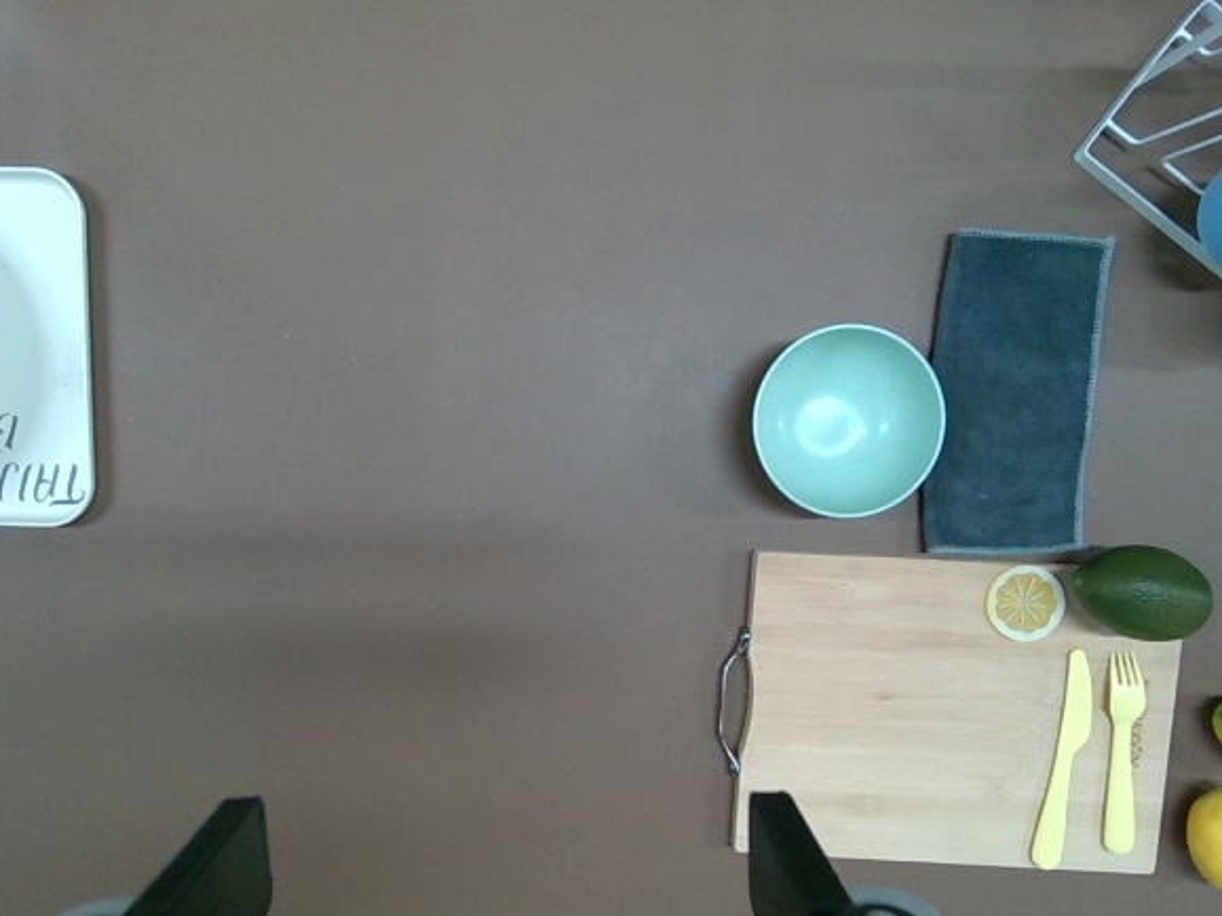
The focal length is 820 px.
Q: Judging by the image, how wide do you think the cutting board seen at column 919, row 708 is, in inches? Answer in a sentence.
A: Edge to edge, the cutting board seen at column 919, row 708 spans 13 inches.
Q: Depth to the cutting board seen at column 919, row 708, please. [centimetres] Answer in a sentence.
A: The cutting board seen at column 919, row 708 has a depth from the camera of 62 centimetres.
